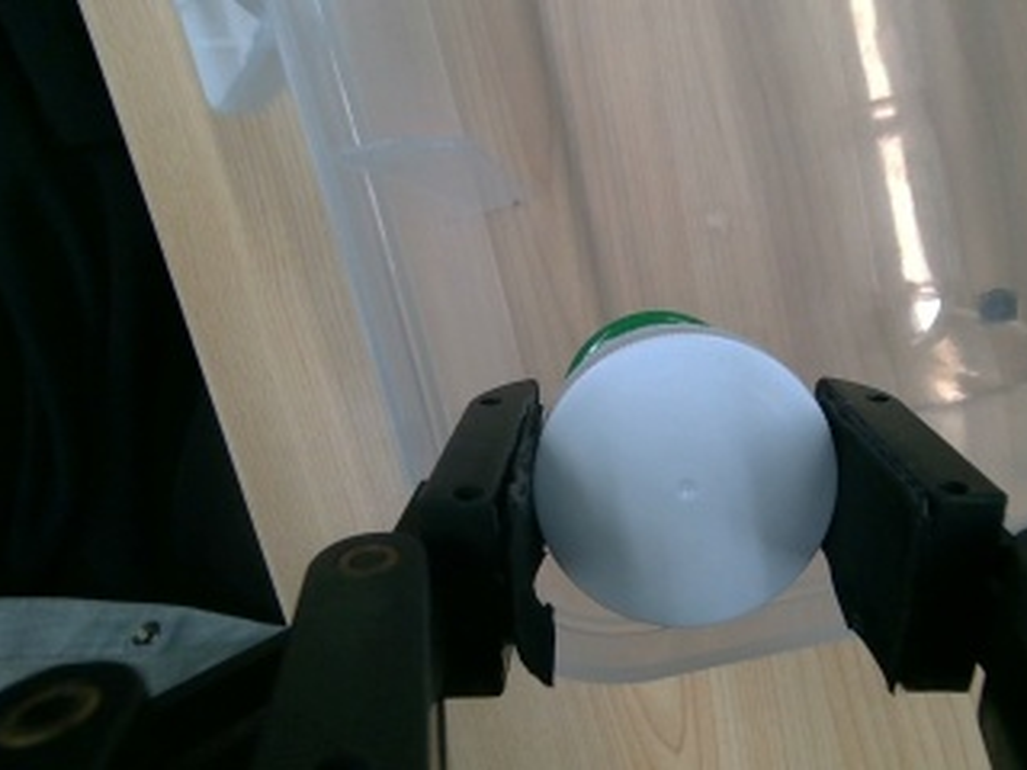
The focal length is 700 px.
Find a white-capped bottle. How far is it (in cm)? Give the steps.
Location: (685, 479)
Endpoints: (649, 624), (722, 332)
Apparent size = √((722 − 649)² + (624 − 332)²) = 301 px
Actual size ≈ 3.8 cm
Distance = focal length × actual size / apparent size = 700 × 3.8 / 301 = 8.8 cm
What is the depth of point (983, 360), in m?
0.219
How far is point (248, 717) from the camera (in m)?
0.063
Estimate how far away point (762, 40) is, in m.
0.203
